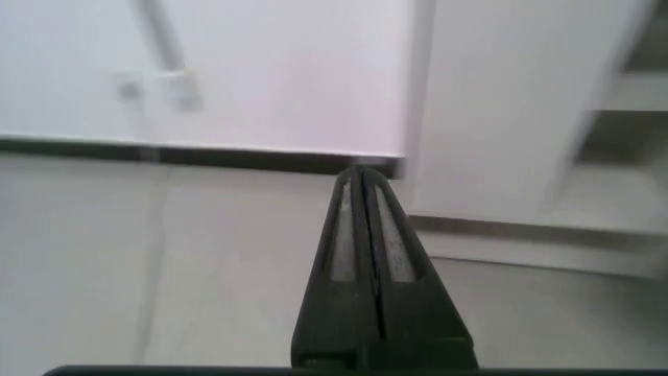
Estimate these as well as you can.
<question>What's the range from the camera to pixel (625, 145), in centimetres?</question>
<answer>63.8</answer>
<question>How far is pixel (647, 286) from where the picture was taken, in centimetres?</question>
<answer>59.3</answer>
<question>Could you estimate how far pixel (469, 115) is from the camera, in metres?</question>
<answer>0.449</answer>
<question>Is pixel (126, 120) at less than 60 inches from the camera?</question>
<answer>Yes.</answer>
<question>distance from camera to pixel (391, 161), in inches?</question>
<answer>31.2</answer>
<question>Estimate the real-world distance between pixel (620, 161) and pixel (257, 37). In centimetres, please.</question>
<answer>71.3</answer>
